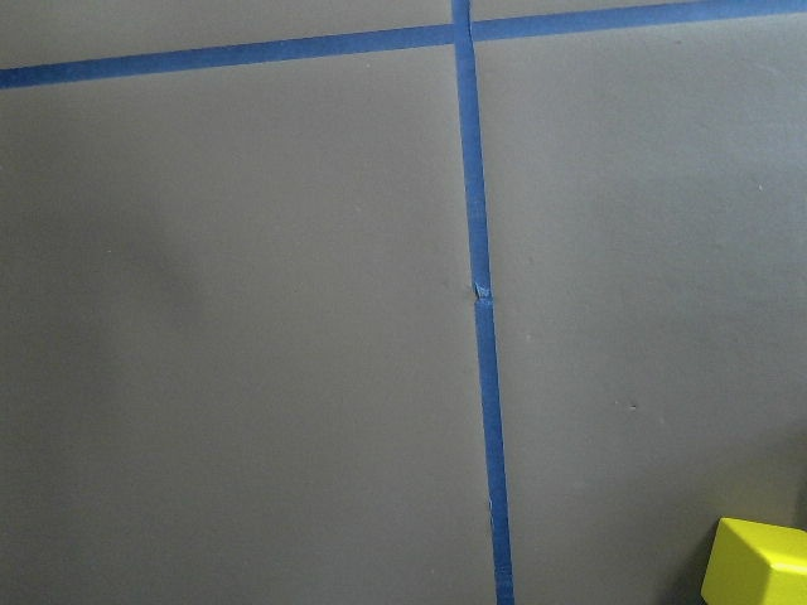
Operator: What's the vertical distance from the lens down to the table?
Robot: 317 mm
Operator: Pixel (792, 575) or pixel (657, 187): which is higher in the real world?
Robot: pixel (792, 575)
